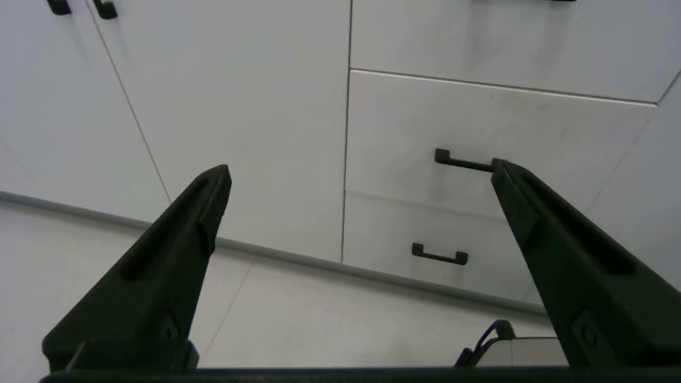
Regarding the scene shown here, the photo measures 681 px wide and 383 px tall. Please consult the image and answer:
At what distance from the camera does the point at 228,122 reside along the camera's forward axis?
1.933 ft

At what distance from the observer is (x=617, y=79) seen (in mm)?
406

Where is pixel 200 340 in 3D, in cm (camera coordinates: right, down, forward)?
(-29.3, 30.5, 73.6)

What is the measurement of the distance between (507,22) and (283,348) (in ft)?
2.241

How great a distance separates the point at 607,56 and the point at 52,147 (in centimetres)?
99.7

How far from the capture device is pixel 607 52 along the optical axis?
1.285 feet

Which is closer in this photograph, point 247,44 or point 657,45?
point 657,45

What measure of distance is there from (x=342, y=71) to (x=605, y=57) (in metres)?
0.313

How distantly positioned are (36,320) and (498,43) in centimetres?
103.0

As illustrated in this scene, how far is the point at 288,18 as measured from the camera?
45.6cm

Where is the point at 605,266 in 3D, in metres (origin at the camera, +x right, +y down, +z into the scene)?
(0.067, 0.017, 0.087)

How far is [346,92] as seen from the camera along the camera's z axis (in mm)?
500

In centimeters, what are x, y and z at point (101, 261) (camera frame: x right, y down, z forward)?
(-59.4, 16.1, 86.8)

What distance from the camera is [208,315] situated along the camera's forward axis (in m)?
0.772

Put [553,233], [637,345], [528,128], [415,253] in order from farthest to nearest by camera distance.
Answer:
1. [415,253]
2. [528,128]
3. [553,233]
4. [637,345]

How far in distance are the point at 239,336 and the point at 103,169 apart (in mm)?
469

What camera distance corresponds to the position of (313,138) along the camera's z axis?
1.858 feet

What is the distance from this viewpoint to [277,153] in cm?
60.5

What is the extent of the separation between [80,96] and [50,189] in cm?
38.0

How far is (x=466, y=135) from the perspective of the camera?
49.5 cm

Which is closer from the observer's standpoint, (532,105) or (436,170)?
(532,105)

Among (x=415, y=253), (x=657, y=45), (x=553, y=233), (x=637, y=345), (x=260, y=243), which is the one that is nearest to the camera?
(x=637, y=345)

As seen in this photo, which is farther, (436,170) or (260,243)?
(260,243)
